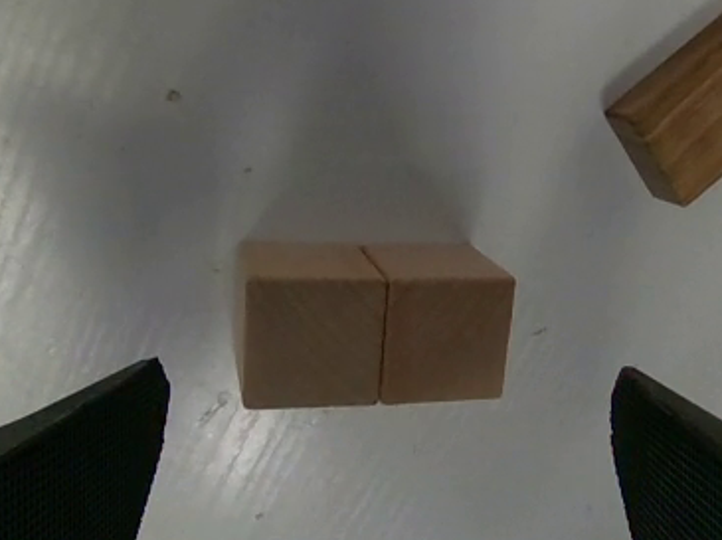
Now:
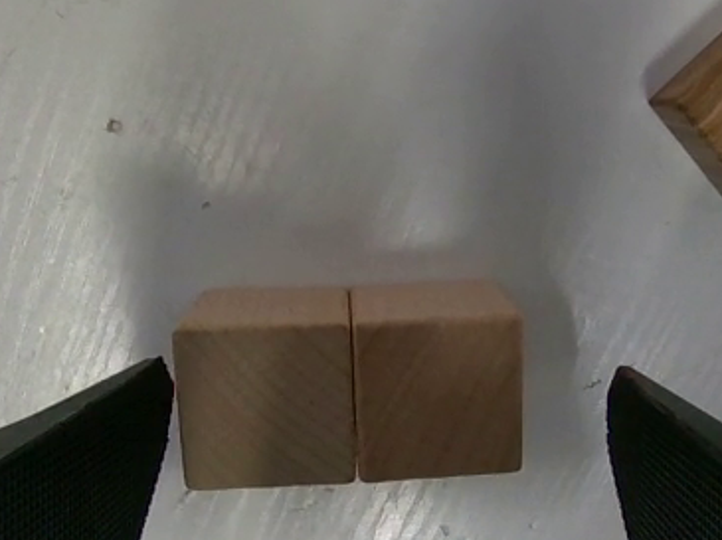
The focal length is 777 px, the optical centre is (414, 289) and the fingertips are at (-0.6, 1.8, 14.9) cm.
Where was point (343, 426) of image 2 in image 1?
[373, 361]
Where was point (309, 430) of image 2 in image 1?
[347, 363]
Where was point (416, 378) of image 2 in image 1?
[432, 325]
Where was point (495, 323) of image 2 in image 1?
[497, 284]
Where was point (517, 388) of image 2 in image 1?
[506, 335]
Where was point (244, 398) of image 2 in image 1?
[298, 336]
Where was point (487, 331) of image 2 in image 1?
[490, 290]
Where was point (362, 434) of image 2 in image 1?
[387, 367]
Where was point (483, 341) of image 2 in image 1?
[486, 298]
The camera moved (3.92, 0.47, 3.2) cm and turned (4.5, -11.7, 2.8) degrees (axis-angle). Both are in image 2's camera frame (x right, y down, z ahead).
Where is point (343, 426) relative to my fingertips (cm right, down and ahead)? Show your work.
Match in image 1: (373, 361)
Lens distortion: small
With the camera's turn undone = (373, 361) rotated by (-4.5, 11.7, -2.8) degrees = (538, 422)
Shift in x = 538 − 343 = 195 px
Pixels from centre = 538 − 414 = 124 px
Depth = (focal length × move right − pixels from centre × move ahead) ÷ shift = (777 × 3.92 − 124 × 3.2) ÷ 195 = (3045.84 − 396.8) ÷ 195 = 2649.04 ÷ 195 = 13.6 cm
Right of the camera = (x − centre x) × depth ÷ focal length = (343 − 414) × 13.6 ÷ 777 = -1.2 cm
Down from the camera = (y − centre y) × depth ÷ focal length = (426 − 289) × 13.6 ÷ 777 = 2.4 cm
From the fingertips = (right, down, depth) − fingertips = (-1.2, 2.4, 13.6) − (-0.6, 1.8, 14.9) = (-0.6, 0.6, -1.3) cm
If I closed now, would that point be between the fingertips? yes
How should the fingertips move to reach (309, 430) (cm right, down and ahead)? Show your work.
Match in image 1: (347, 363)
Lens distortion: small
With the camera's turn undone = (347, 363) rotated by (-4.5, 11.7, -2.8) degrees = (512, 425)
Shift in x = 512 − 309 = 203 px
Pixels from centre = 512 − 414 = 98 px
Depth = (focal length × move right − pixels from centre × move ahead) ÷ shift = (777 × 3.92 − 98 × 3.2) ÷ 203 = (3045.84 − 313.6) ÷ 203 = 2732.24 ÷ 203 = 13.5 cm
Right of the camera = (x − centre x) × depth ÷ focal length = (309 − 414) × 13.5 ÷ 777 = -1.8 cm
Down from the camera = (y − centre y) × depth ÷ focal length = (430 − 289) × 13.5 ÷ 777 = 2.4 cm
From the fingertips = (right, down, depth) − fingertips = (-1.8, 2.4, 13.5) − (-0.6, 1.8, 14.9) = (-1.2, 0.6, -1.4) cm
If I closed now, would that point be between the fingertips? yes
